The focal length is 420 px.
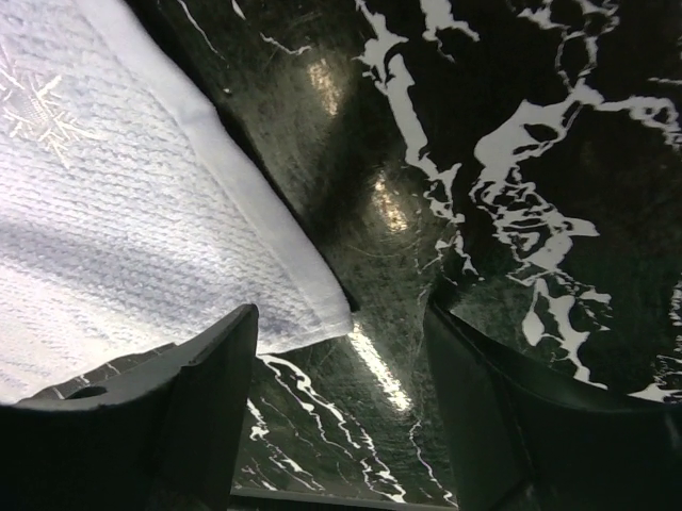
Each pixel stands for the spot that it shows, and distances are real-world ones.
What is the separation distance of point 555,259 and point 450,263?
1.21 inches

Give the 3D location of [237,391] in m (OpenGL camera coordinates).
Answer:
(-0.031, -0.037, -0.119)

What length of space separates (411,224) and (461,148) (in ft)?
0.094

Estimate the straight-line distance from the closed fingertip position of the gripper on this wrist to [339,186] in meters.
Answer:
0.047

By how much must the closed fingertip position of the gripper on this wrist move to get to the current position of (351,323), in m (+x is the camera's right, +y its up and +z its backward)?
(0.004, -0.005, -0.014)

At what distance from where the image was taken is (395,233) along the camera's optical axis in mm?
133

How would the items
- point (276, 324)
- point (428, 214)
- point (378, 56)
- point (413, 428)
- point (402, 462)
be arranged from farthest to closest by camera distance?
point (402, 462), point (413, 428), point (276, 324), point (428, 214), point (378, 56)

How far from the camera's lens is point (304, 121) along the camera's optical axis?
118 millimetres

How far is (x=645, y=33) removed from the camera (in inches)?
3.32

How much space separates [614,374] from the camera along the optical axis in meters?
0.143

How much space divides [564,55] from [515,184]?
33mm

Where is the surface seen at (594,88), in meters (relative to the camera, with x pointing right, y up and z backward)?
(0.056, 0.039, -0.093)

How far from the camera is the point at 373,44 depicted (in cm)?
10.1

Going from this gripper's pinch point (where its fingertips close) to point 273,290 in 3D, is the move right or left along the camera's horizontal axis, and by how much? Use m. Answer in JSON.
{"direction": "left", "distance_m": 0.025}

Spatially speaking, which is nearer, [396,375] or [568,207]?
[568,207]

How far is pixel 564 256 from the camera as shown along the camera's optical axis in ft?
0.396

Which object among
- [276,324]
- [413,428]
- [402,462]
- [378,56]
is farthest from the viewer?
[402,462]

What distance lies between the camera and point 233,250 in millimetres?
153

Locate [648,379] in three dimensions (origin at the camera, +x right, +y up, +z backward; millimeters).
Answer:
(103, -41, -141)

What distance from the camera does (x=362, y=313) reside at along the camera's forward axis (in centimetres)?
16.1

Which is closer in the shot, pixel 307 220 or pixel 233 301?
pixel 307 220

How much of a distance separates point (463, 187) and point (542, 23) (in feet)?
0.140

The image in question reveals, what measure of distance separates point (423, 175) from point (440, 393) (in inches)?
2.57

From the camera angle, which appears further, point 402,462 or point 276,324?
point 402,462

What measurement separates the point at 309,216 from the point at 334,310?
0.127 ft

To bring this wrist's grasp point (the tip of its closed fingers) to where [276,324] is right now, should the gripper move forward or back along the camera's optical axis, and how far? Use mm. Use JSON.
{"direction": "forward", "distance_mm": 18}

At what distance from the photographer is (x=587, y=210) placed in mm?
110
